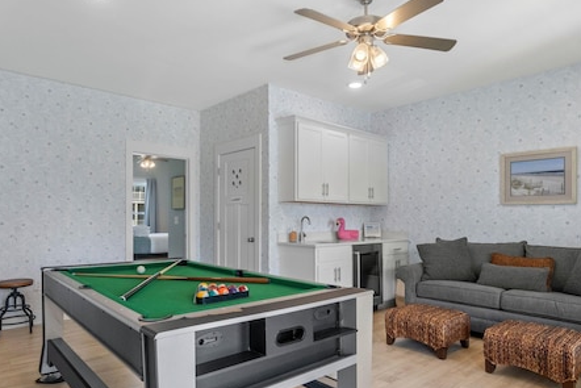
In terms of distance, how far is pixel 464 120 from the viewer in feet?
15.6

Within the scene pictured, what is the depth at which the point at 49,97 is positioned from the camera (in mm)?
4233

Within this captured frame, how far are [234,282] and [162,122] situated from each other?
3.57 metres

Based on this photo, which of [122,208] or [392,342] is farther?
[122,208]

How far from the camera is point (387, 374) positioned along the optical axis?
2803mm

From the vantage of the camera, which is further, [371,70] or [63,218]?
[63,218]

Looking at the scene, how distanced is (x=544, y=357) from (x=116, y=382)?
9.60 feet

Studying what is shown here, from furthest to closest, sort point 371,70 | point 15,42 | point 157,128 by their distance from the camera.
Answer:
1. point 157,128
2. point 15,42
3. point 371,70

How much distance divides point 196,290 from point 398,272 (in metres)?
2.82

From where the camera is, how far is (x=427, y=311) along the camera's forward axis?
3.36 m

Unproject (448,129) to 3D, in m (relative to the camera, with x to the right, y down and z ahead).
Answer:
(1.97, -0.79, 4.89)

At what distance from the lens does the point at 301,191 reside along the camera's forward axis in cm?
430

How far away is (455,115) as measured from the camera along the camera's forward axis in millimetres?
4832

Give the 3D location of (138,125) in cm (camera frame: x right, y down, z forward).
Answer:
(-194, -86, 490)

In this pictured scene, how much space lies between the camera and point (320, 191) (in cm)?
452

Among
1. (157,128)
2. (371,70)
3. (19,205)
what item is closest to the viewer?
(371,70)

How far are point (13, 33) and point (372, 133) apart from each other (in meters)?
4.11

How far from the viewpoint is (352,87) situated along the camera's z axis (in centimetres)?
453

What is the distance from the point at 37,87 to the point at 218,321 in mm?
4108

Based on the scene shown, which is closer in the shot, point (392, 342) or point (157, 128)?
point (392, 342)

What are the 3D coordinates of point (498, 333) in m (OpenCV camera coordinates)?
(1.52, 1.02, 2.81)

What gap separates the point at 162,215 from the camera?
34.9 ft

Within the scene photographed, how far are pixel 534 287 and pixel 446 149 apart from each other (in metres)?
2.00
